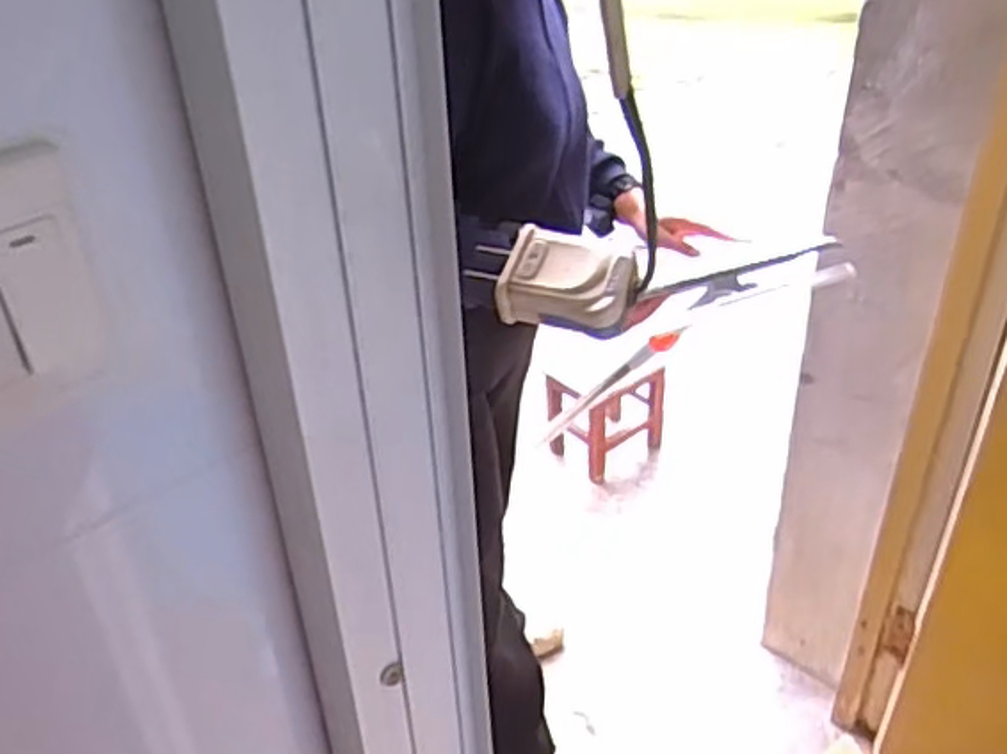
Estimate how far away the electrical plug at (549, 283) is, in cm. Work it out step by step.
Edge pixels: (460, 264), (638, 287)
True size ≈ 6.4 cm
Size in pixels = √((638 - 460)² + (287 - 264)²) = 179 px
Focal length ≈ 990 px
Depth = focal length · true size / size in pixels = 990 · 6.4 / 179 = 35.4 cm
